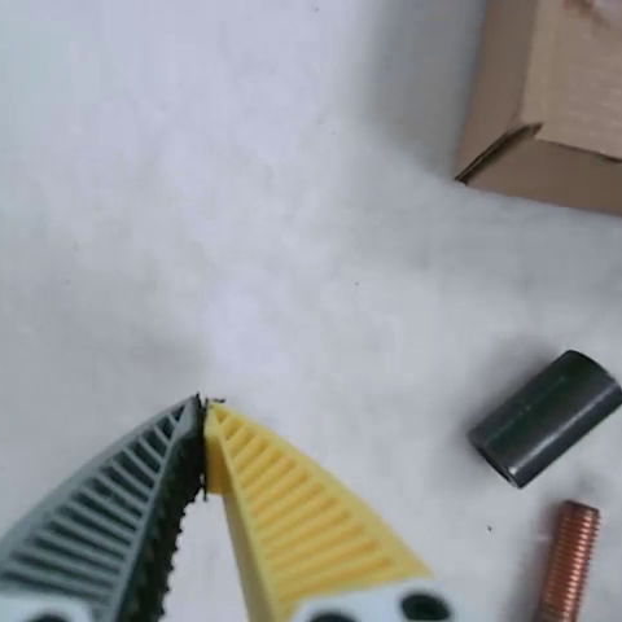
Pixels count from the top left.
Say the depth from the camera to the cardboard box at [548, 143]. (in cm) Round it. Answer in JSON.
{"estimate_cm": 12}
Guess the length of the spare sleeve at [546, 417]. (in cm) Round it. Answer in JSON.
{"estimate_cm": 4}
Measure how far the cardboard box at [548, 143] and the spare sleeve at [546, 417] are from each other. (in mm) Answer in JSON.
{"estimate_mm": 64}
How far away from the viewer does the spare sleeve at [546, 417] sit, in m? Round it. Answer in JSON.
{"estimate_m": 0.14}
